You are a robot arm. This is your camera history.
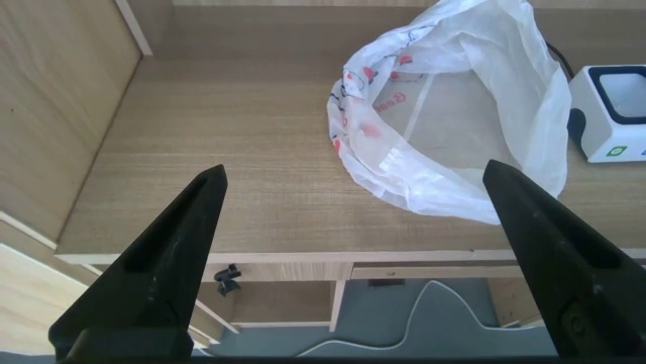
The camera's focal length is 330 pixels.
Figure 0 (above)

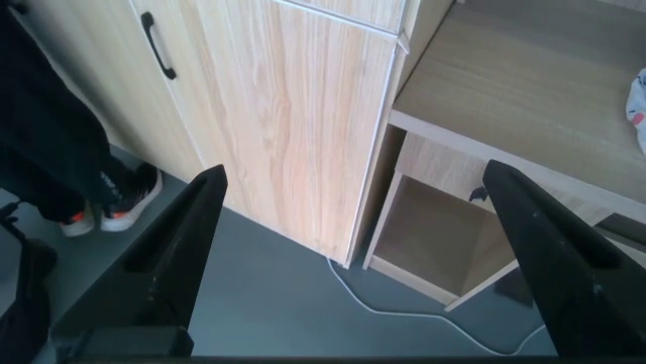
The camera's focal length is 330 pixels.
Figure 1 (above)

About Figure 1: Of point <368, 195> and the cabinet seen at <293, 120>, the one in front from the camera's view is the cabinet seen at <293, 120>.
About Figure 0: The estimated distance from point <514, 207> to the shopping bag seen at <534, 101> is 0.338 m.
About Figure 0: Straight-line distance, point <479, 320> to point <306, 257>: 0.849 m.
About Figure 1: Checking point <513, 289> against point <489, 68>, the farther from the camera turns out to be point <513, 289>.
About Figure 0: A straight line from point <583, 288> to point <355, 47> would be 0.508 m long.
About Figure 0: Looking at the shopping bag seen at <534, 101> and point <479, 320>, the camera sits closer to the shopping bag seen at <534, 101>.
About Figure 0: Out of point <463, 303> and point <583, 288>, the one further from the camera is point <463, 303>.
